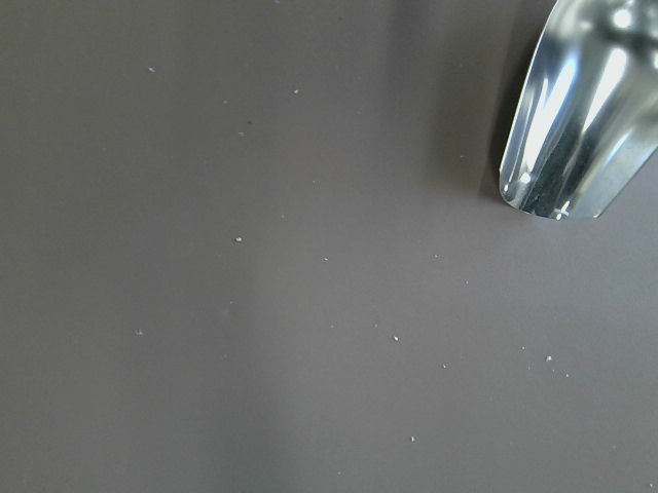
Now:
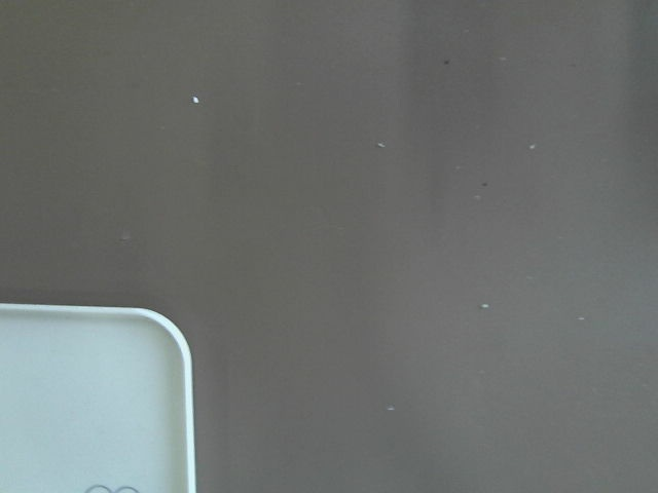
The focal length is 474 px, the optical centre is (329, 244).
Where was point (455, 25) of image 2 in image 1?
out of view
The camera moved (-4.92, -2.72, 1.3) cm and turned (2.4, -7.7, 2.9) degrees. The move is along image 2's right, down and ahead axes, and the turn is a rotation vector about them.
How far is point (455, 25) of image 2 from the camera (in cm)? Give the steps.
Match in image 1: out of view, so can't triangulate
Depth by eye ≈ 27.0 cm
